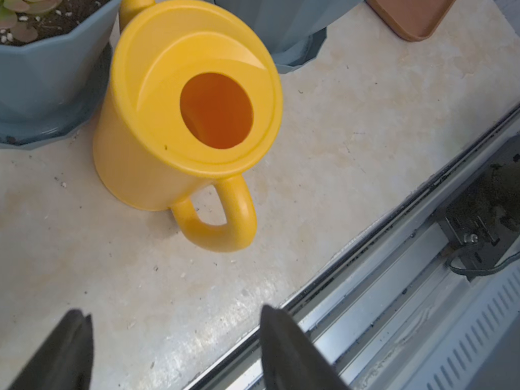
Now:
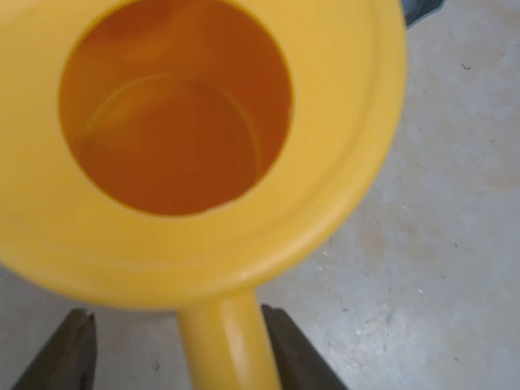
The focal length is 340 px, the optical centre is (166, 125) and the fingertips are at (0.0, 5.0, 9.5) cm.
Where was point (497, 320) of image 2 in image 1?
[318, 219]
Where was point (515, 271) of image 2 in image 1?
[324, 195]
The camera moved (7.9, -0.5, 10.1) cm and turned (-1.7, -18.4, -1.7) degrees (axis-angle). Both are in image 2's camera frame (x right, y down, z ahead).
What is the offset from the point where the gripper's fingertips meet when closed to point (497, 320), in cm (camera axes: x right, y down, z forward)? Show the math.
In image 1: (318, 219)
Lens distortion: small
Without the rotation = (318, 219) rotated by (1.7, 18.4, 1.7) degrees = (471, 236)
Shift in y = 236 − 320 = -84 px
Pixels from centre = 236 − 125 = 111 px
Depth = (focal length × move down − pixels from centre × move ahead) ÷ shift = (340 × (-0.5) − 111 × 10.1) ÷ (-84) = (-170 − 1121.1) ÷ (-84) = -1291.1 ÷ (-84) = 15.4 cm
Right of the camera ≈ 15.1 cm
Down from the camera ≈ 8.2 cm
From the fingertips = (right, down, depth) − fingertips = (15.1, 8.2, 15.4) − (0.0, 5.0, 9.5) = (15.1, 3.2, 5.9) cm
Is that point where the fingertips would close? no
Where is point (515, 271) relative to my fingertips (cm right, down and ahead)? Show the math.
In image 1: (324, 195)
Lens distortion: small
Without the rotation = (324, 195) rotated by (1.7, 18.4, 1.7) degrees = (482, 208)
Shift in y = 208 − 271 = -63 px
Pixels from centre = 208 − 125 = 83 px
Depth = (focal length × move down − pixels from centre × move ahead) ÷ shift = (340 × (-0.5) − 83 × 10.1) ÷ (-63) = (-170 − 838.3) ÷ (-63) = -1008.3 ÷ (-63) = 16.0 cm
Right of the camera ≈ 16.5 cm
Down from the camera ≈ 6.4 cm
From the fingertips = (right, down, depth) − fingertips = (16.5, 6.4, 16.0) − (0.0, 5.0, 9.5) = (16.5, 1.4, 6.5) cm
Is that point where the fingertips would close? no
